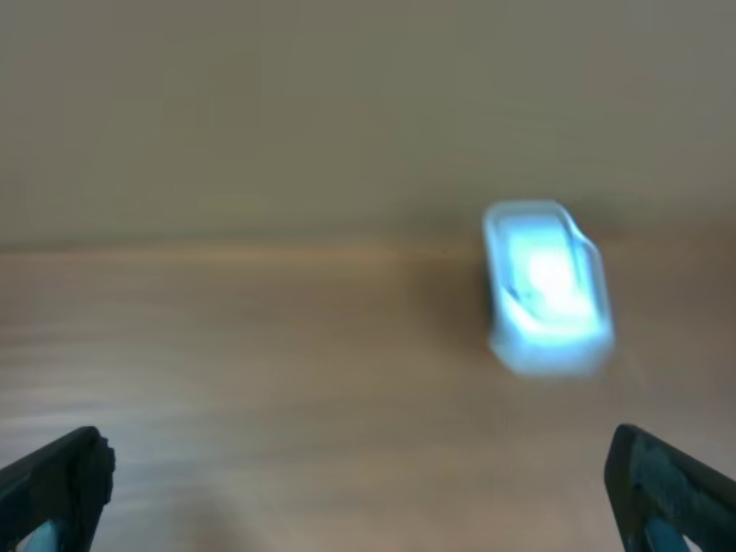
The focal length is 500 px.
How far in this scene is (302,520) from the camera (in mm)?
402

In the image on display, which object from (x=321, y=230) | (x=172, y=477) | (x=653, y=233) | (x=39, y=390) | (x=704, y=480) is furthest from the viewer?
(x=653, y=233)

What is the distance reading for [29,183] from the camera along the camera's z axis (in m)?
0.482

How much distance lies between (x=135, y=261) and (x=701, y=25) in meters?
0.578

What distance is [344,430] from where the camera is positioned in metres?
0.449

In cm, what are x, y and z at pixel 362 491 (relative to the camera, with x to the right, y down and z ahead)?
(-0.5, 18.2, 41.9)

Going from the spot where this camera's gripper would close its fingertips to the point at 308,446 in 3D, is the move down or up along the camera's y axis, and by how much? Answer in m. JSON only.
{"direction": "down", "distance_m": 0.117}

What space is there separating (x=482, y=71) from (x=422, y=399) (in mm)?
298

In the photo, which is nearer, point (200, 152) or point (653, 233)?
point (200, 152)

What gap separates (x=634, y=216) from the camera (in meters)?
0.584

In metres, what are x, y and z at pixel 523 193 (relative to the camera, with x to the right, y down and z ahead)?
(0.169, -0.089, 0.542)

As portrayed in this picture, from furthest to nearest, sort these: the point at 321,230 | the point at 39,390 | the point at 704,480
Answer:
1. the point at 321,230
2. the point at 39,390
3. the point at 704,480

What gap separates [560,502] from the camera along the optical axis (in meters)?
0.423

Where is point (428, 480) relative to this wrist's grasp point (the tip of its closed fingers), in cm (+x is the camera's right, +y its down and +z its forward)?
(5.5, 14.2, 33.2)

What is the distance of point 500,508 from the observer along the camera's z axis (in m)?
0.417

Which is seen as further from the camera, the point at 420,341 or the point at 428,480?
the point at 420,341

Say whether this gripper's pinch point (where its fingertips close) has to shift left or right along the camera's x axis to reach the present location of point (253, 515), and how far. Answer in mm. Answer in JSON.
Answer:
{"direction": "left", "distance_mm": 91}

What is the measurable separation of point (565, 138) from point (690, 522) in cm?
46.9

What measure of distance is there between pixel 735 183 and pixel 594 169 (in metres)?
0.173

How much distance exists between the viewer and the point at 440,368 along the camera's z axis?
1.615ft

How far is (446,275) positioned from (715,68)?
1.010ft

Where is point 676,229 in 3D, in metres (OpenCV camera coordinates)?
(0.376, -0.057, 0.607)

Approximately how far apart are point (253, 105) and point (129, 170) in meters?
0.149

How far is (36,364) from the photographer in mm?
468

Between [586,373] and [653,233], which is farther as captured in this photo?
[653,233]

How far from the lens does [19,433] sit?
0.428 metres

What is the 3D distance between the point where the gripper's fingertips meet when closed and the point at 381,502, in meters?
0.355
